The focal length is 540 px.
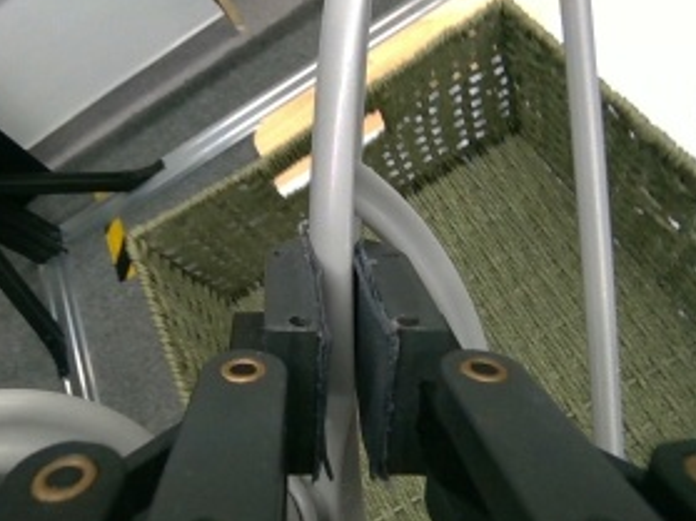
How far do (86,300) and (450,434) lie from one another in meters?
1.307

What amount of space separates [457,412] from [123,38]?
1431 millimetres

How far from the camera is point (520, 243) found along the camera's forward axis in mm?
366

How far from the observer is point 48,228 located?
1.269 m

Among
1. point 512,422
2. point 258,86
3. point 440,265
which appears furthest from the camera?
point 258,86

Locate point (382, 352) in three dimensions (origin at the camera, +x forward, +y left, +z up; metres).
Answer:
(0.081, -0.005, -0.014)

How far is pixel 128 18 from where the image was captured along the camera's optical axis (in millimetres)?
1227

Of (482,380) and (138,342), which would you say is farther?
(138,342)

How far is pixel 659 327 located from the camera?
1.073 ft

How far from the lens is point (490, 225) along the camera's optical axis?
37.6cm

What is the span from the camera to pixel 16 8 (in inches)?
42.39

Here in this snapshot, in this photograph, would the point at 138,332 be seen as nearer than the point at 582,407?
No

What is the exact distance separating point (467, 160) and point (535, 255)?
3.31 inches

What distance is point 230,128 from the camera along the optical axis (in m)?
1.284

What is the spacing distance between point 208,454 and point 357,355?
43 mm

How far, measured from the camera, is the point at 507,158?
0.391 meters

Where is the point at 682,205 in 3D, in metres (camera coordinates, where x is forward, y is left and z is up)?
(0.266, -0.150, 0.025)

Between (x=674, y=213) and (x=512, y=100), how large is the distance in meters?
0.132

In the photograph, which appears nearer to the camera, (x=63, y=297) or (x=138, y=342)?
(x=138, y=342)

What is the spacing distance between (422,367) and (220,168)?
48.86 inches

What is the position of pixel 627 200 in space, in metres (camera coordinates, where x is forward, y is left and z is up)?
(0.311, -0.148, 0.032)

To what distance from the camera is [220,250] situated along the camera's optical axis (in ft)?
1.187

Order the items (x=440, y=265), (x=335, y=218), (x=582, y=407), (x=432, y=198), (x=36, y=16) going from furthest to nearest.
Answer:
(x=36, y=16)
(x=432, y=198)
(x=582, y=407)
(x=440, y=265)
(x=335, y=218)
